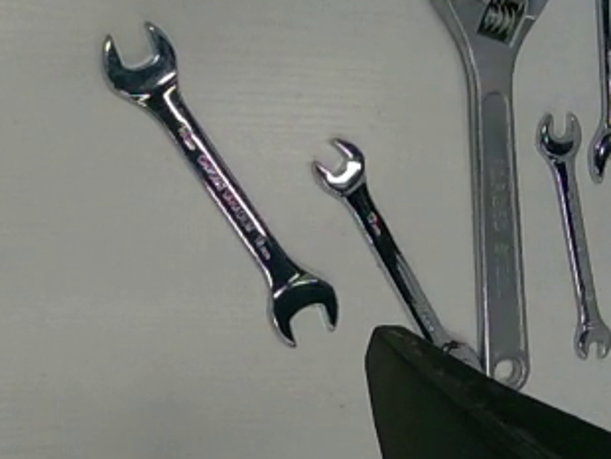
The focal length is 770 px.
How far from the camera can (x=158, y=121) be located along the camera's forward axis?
1.109ft

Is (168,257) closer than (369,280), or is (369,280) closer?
(168,257)

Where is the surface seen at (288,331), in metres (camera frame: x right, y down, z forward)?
(-0.009, 0.049, 0.373)

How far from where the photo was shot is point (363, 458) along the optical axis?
397 mm

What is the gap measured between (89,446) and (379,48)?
9.06 inches

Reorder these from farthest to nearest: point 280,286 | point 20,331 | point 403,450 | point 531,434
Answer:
point 280,286 → point 20,331 → point 403,450 → point 531,434

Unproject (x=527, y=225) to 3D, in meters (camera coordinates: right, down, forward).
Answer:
(0.112, -0.002, 0.417)

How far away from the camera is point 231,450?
1.212ft

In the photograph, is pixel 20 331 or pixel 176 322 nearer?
pixel 20 331

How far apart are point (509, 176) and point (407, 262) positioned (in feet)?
0.227

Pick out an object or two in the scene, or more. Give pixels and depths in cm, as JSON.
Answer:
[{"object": "open-ended wrench", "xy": [221, 186], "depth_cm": 35.2}]

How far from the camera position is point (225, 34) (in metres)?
0.346

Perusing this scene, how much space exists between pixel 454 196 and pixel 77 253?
0.615 feet

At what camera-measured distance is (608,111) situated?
42.5 centimetres

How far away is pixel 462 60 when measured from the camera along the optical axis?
391mm

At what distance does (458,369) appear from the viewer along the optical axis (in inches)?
4.70

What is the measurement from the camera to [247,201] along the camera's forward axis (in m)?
0.358

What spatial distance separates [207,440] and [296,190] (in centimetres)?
12.7
